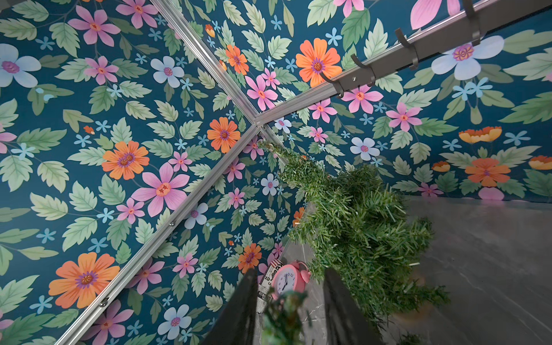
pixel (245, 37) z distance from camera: 20in
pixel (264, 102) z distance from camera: 27in
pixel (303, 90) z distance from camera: 21in
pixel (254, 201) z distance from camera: 31in
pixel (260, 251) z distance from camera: 31in
